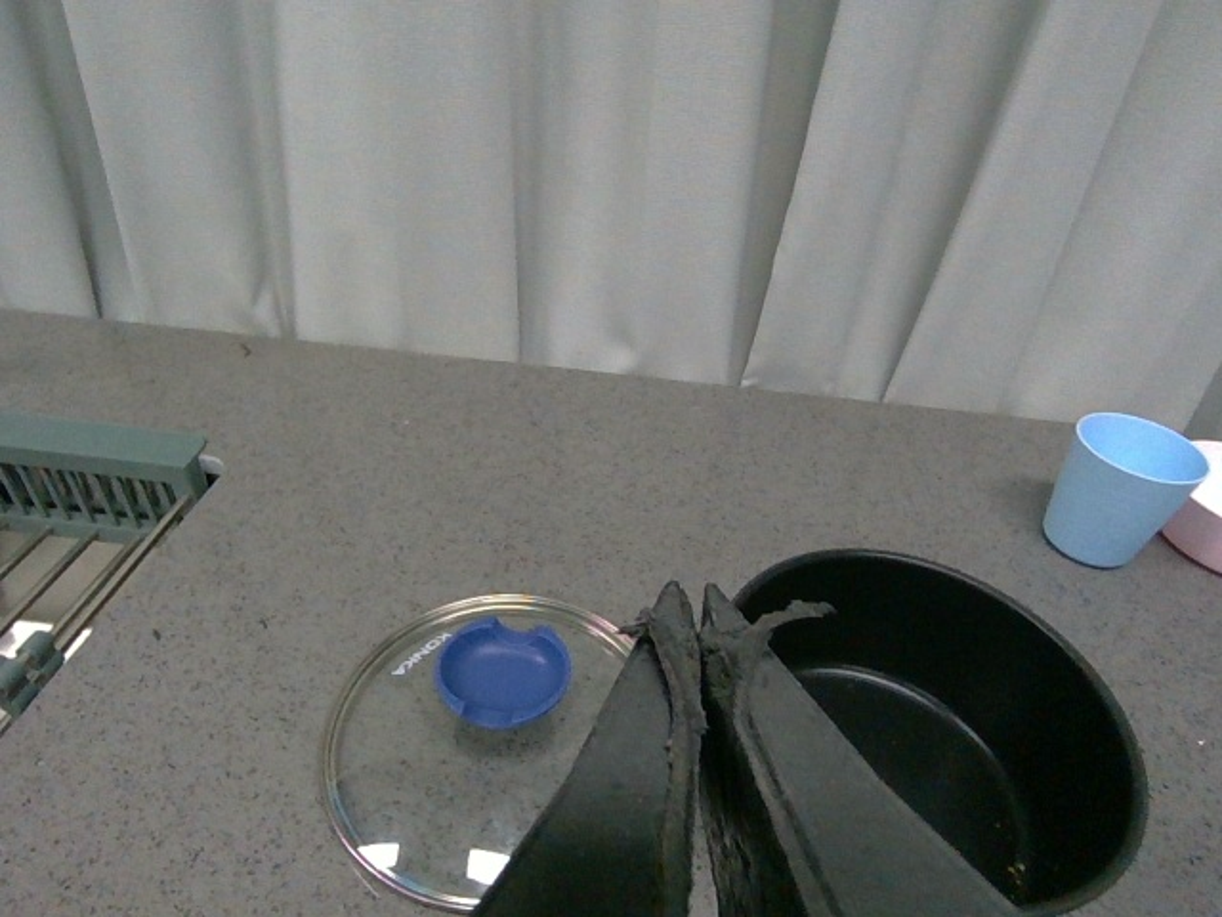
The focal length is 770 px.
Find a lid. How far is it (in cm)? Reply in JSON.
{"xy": [434, 793], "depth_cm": 34.4}
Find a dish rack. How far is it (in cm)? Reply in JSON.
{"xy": [90, 491], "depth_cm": 56.7}
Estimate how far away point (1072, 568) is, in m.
0.510
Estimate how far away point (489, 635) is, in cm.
36.2
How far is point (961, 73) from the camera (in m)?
0.525
